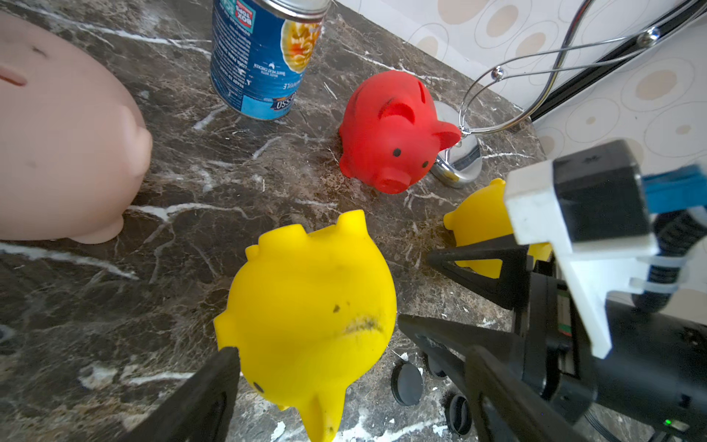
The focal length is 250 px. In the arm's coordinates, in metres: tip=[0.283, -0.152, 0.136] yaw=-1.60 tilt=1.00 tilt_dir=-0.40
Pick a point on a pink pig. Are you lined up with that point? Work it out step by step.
Pink pig: pixel (58, 134)
Spot straight below the gripper: (316, 356)
Error right in the image ≈ -0.121 m
Error up in the image ≈ 0.080 m
Image right, in the arm's axes = (cos(yaw), sin(yaw)) = (cos(-1.60), sin(-1.60)) = (-0.029, -1.000)
Image up, in the arm's axes = (-sin(yaw), cos(yaw)) = (1.000, -0.029)
Move = error right × image right + error up × image up = -0.121 × (-0.029, -1.000) + 0.080 × (1.000, -0.029) = (0.084, 0.119) m
New position = tip + move = (0.283, -0.152) + (0.084, 0.119) = (0.367, -0.033) m
Length of the move = √(0.084² + 0.119²) = 0.146 m
Lined up (within 0.02 m)? 0.146 ≥ 0.02, so no
